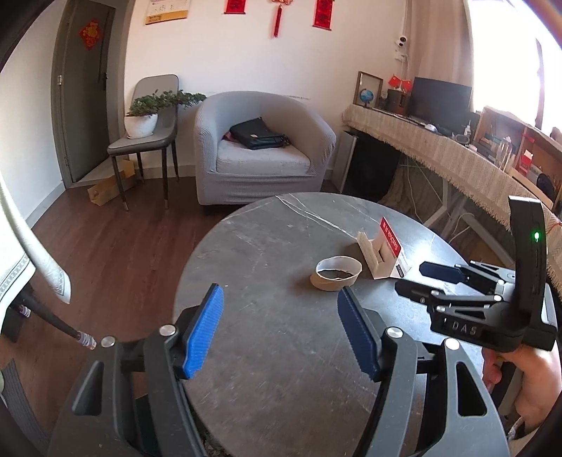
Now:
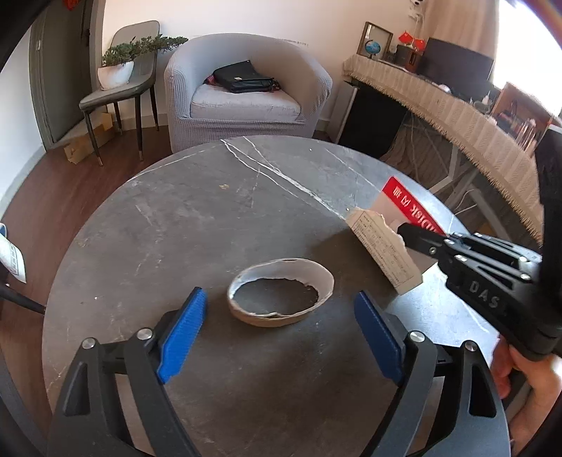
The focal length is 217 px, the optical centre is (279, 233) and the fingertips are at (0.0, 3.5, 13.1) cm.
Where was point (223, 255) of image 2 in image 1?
[301, 260]
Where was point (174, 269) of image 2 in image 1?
[277, 268]
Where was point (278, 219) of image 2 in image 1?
[325, 242]
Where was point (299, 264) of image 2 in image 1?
[345, 259]
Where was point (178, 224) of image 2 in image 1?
[270, 246]
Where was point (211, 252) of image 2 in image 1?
[294, 259]
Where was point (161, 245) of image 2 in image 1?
[264, 257]
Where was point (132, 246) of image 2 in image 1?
[244, 257]
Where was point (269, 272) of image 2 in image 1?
[331, 264]
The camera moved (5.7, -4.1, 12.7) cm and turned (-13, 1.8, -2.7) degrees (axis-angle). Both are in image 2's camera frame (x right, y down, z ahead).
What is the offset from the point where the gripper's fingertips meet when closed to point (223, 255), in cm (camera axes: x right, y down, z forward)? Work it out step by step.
Match in image 1: (301, 260)
Lens distortion: small
With the camera's turn undone = (301, 260) rotated by (13, -1.8, 2.7) degrees = (294, 211)
Disparity in x = 294 - 223 = 71 px
Pixels from centre = 294 - 279 = 15 px
Depth = (focal length * move right - pixels from centre * move ahead) / disparity = (217 * 5.7 - 15 * 12.7) / 71 = (1236.9 - 190.5) / 71 = 1046.4 / 71 = 14.7 cm
Right of the camera = (x - centre x) * depth / focal length = (223 - 279) * 14.7 / 217 = -3.8 cm
Down from the camera = (y - centre y) * depth / focal length = (255 - 233) * 14.7 / 217 = 1.5 cm
From the fingertips = (right, down, depth) - fingertips = (-3.8, 1.5, 14.7) - (0.0, 3.5, 13.1) = (-3.8, -2.0, 1.6) cm
Would the fingertips close on that exact spot? no
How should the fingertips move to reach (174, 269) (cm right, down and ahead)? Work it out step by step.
Match in image 1: (277, 268)
Lens distortion: too large to triangulate
Estimated depth: about 12.9 cm
Right of the camera: about -6.9 cm
Down from the camera: about 2.4 cm
From the fingertips = (right, down, depth) - fingertips = (-6.9, 2.4, 12.9) - (0.0, 3.5, 13.1) = (-6.9, -1.1, -0.2) cm
Would the fingertips close on that exact spot? no
